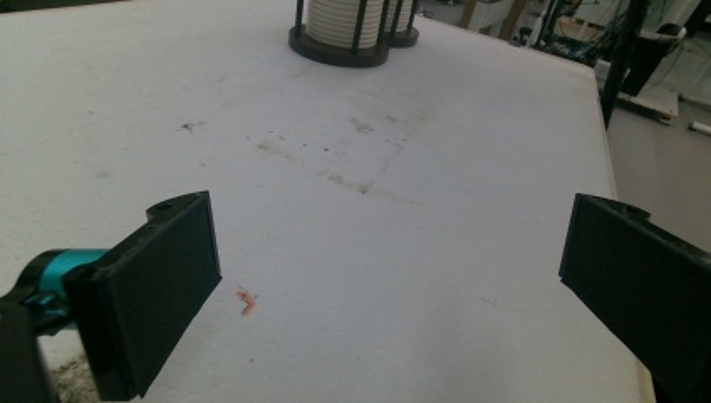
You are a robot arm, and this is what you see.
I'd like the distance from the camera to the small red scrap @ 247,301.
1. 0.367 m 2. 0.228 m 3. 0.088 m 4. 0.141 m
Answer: 4
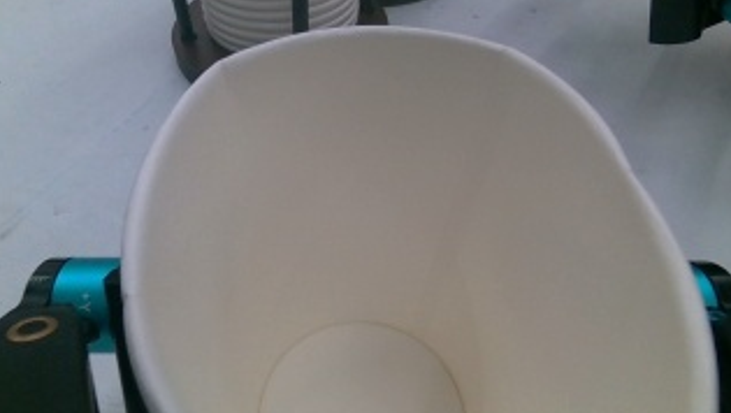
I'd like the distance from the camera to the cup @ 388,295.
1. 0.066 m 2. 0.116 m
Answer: 2
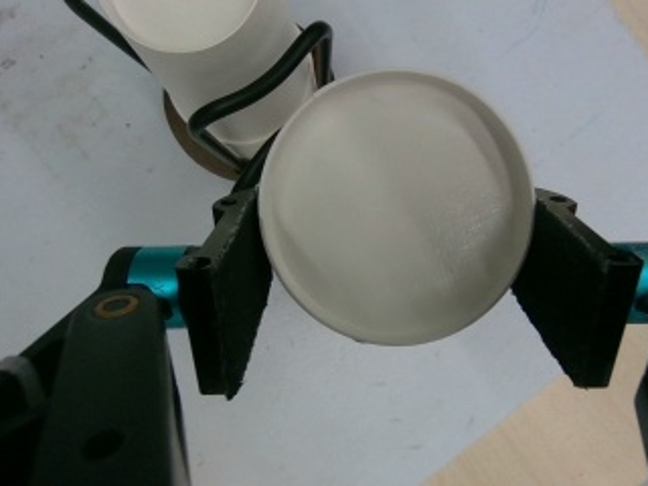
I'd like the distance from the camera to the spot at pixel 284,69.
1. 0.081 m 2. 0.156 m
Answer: 2
